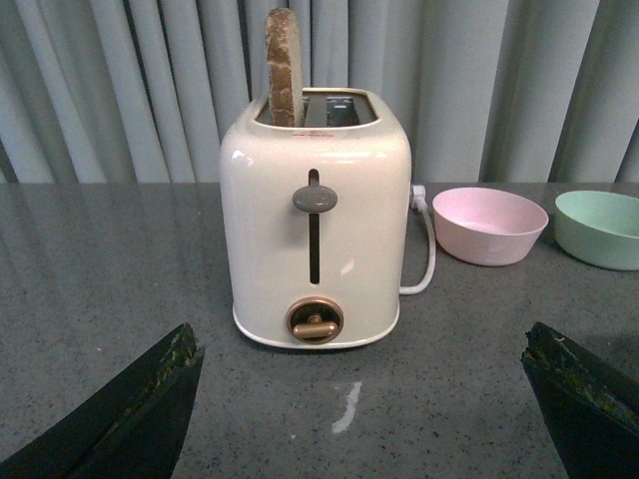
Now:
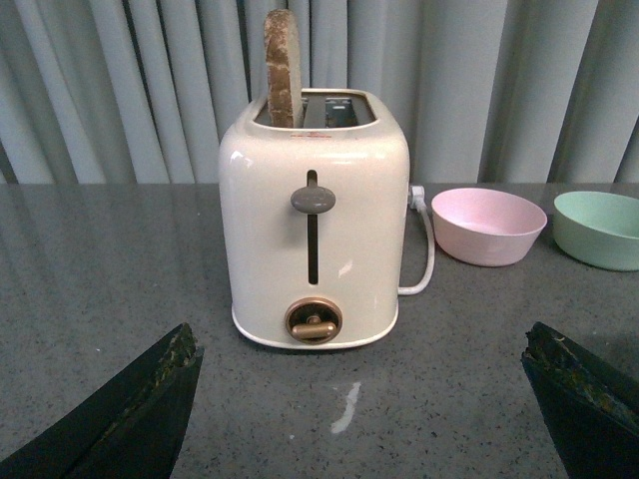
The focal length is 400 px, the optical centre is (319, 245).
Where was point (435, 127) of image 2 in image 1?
[436, 126]
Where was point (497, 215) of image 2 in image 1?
[498, 214]
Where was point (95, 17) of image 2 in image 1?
[95, 16]
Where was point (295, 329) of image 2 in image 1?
[296, 329]
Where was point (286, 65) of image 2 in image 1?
[287, 64]
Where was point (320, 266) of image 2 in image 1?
[322, 266]
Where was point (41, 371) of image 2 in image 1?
[42, 371]
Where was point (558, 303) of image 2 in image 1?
[559, 303]
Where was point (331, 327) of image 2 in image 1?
[333, 327]
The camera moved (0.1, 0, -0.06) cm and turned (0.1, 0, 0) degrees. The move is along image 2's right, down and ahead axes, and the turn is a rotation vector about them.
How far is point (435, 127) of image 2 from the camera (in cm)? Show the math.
Match in image 1: (436, 126)
Lens distortion: small
Without the rotation = (436, 126) rotated by (-0.1, 0, 0) degrees = (436, 127)
Disparity in x = 436 - 435 = 1 px, too small to triangulate
Depth by eye ≈ 57.6 cm
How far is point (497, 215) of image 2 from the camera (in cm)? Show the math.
Match in image 1: (498, 214)
Lens distortion: small
Without the rotation = (498, 214) rotated by (-0.1, 0, 0) degrees = (498, 215)
Disparity in x = 498 - 497 = 1 px, too small to triangulate
Depth by eye ≈ 47.0 cm
